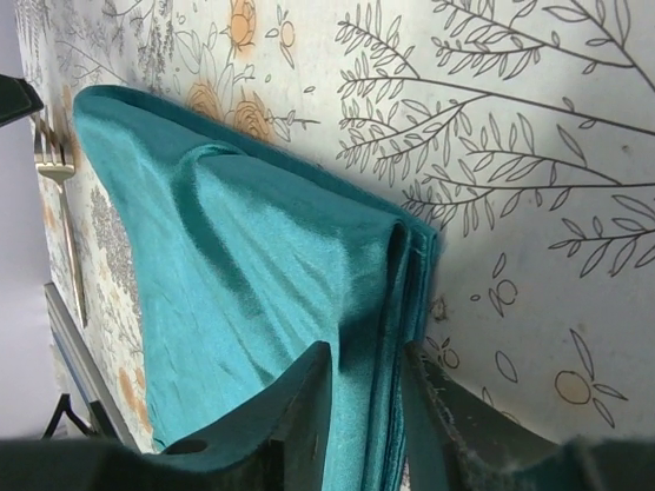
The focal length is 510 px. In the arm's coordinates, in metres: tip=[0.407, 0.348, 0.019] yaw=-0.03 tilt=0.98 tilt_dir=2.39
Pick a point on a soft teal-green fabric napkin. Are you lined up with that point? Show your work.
Soft teal-green fabric napkin: pixel (285, 261)
Spot straight below the gripper: (366, 350)
Gap right in the picture: about -0.035 m
Gap up in the picture: about 0.022 m
Picture right, in the arm's axes = (cos(yaw), sin(yaw)) = (cos(-0.03), sin(-0.03)) = (1.000, -0.030)
Picture up, in the arm's axes = (-sin(yaw), cos(yaw)) = (0.030, 1.000)
Move = gap right * picture right + gap up * picture up = -0.035 * (1.000, -0.030) + 0.022 * (0.030, 1.000) = (-0.034, 0.023) m
Goal = tip + move = (0.407, 0.348) + (-0.034, 0.023) = (0.373, 0.371) m
Length of the move = sqrt((-0.034)^2 + 0.023^2) = 0.041 m
Lined up (within 0.02 m)? 0.041 >= 0.02, so no
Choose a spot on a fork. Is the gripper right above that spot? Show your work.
Fork: pixel (53, 161)
Spot straight below the gripper: (366, 350)
Gap right in the picture: about -0.380 m
Gap up in the picture: about 0.042 m
Picture right, in the arm's axes = (cos(yaw), sin(yaw)) = (cos(-0.03), sin(-0.03)) = (1.000, -0.030)
Picture up, in the arm's axes = (-sin(yaw), cos(yaw)) = (0.030, 1.000)
Move = gap right * picture right + gap up * picture up = -0.380 * (1.000, -0.030) + 0.042 * (0.030, 1.000) = (-0.379, 0.053) m
Goal = tip + move = (0.407, 0.348) + (-0.379, 0.053) = (0.028, 0.401) m
Length of the move = sqrt((-0.379)^2 + 0.053^2) = 0.383 m
Lined up (within 0.02 m)? 0.383 >= 0.02, so no
